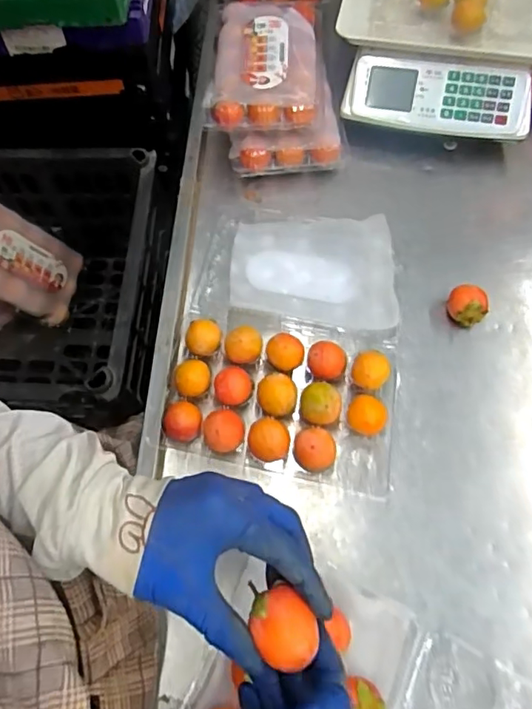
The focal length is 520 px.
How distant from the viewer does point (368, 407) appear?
527 millimetres

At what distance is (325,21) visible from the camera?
0.715m

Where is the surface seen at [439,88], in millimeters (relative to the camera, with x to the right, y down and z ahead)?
(219, -345, 637)

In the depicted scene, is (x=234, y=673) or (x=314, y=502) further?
(x=314, y=502)

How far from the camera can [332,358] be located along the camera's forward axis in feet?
1.804

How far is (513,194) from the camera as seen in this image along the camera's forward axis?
67.6 cm

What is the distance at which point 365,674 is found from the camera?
489mm

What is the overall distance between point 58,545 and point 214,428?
0.695 feet

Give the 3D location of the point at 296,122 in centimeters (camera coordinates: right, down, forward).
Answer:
(3.6, -29.5, 61.6)

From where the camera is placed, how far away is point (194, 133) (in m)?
0.658

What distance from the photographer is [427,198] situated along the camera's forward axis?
2.184ft

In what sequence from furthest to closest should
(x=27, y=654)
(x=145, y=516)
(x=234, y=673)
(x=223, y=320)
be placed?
(x=223, y=320) > (x=234, y=673) > (x=145, y=516) > (x=27, y=654)

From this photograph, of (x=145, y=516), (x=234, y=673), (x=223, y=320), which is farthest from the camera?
(x=223, y=320)

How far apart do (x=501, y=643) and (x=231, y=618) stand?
293 mm

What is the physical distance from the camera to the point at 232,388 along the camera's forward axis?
533 millimetres

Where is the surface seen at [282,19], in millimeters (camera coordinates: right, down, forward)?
(21, -463, 649)

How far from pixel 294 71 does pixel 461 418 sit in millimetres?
442

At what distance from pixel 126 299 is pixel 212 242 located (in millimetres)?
125

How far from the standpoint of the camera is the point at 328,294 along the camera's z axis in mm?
613

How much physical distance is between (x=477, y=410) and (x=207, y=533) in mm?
355

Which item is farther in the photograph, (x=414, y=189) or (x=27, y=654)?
(x=414, y=189)

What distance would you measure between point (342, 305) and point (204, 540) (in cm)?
34.6

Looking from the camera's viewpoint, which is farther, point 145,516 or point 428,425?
point 428,425
